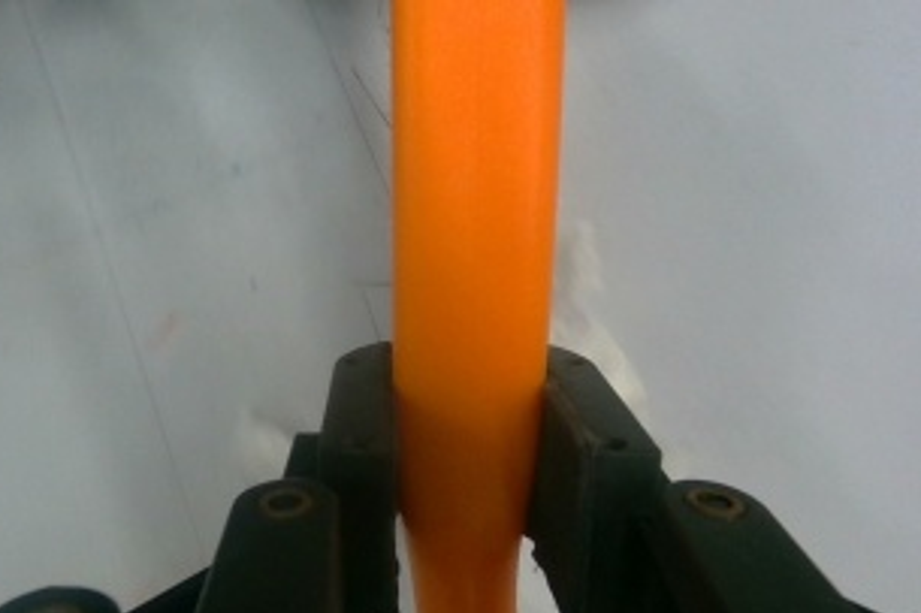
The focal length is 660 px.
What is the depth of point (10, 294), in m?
0.21
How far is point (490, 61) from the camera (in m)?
0.08
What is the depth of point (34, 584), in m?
0.20
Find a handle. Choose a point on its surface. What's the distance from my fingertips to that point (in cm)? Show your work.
Where the fingertips would meet: pixel (452, 400), depth ≈ 11.2 cm
Handle: pixel (475, 273), depth ≈ 8.4 cm
Forward = object depth - fingertip depth = 8.4 - 11.2 = -2.8 cm
Right of the fingertips ≈ 0.1 cm
Down from the fingertips ≈ -1.8 cm
Total distance = √(forward² + right² + down²) = √((-2.8)² + 0.1² + (-1.8)²) = 3.3 cm
